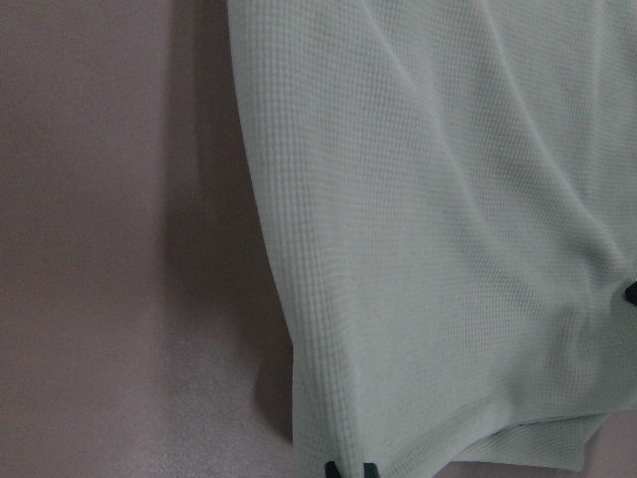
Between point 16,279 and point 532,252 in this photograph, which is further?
point 532,252

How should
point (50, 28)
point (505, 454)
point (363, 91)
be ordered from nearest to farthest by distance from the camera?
point (50, 28) → point (363, 91) → point (505, 454)

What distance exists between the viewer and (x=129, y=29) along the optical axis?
0.491 feet

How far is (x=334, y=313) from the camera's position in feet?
0.489

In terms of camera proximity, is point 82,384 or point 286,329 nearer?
point 82,384

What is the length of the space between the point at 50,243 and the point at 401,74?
0.457ft

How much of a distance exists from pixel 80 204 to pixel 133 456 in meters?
0.091

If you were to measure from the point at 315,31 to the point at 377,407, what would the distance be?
144mm

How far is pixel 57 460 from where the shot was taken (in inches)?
6.05

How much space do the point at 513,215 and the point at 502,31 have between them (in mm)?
87

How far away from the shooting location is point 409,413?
20.1 cm

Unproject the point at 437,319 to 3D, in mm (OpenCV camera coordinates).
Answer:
(54, 35, 211)

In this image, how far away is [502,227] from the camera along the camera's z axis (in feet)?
0.746

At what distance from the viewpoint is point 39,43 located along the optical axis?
139 millimetres

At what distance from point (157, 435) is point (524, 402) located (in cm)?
18.5

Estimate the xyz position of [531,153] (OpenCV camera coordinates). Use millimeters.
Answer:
(105, -43, 228)

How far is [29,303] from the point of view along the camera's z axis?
14.6 cm

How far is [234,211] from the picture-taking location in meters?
0.171

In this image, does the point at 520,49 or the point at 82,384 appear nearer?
the point at 82,384

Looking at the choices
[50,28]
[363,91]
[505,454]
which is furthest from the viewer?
[505,454]

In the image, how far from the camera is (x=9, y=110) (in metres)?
0.138

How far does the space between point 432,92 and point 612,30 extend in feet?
0.415

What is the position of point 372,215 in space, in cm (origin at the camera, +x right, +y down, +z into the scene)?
(2.1, -1.0, 18.3)
